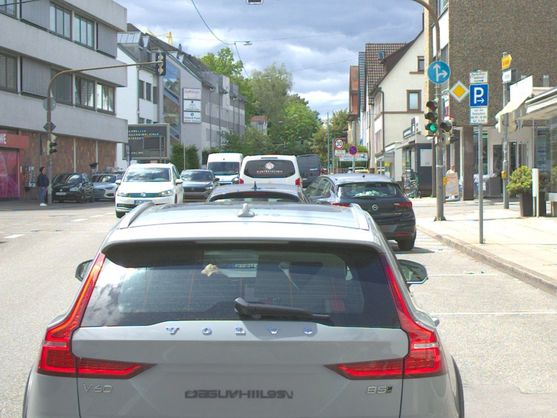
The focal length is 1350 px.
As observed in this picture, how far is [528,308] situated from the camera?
15998 millimetres

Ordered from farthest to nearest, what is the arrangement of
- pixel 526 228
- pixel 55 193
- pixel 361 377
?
1. pixel 55 193
2. pixel 526 228
3. pixel 361 377

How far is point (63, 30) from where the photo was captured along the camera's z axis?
239 feet

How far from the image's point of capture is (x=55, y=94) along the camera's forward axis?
71.3 m

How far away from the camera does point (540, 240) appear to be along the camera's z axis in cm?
2601

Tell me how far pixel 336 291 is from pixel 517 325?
809 cm

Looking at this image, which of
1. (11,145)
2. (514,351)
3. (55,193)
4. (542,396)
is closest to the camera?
(542,396)

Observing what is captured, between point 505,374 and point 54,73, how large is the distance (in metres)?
62.0

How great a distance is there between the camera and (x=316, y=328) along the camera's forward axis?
5596 millimetres

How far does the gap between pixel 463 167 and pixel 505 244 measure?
31711 millimetres

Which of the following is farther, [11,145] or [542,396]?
[11,145]

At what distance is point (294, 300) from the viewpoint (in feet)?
22.2

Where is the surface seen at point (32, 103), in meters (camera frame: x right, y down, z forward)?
(-11.89, -5.08, 65.50)

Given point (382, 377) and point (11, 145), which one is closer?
point (382, 377)

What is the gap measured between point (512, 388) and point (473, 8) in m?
42.7

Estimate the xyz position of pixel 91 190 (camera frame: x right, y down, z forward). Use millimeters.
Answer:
(-8800, -895, 63895)

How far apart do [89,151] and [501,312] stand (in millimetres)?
64404

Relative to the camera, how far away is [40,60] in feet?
225

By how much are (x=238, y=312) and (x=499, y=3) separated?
46.2m

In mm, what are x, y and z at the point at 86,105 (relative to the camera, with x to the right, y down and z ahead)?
(-11031, -5937, 77968)

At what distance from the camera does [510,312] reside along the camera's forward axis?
15.6 m

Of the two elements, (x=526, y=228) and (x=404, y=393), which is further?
(x=526, y=228)

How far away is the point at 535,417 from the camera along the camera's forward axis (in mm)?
9218
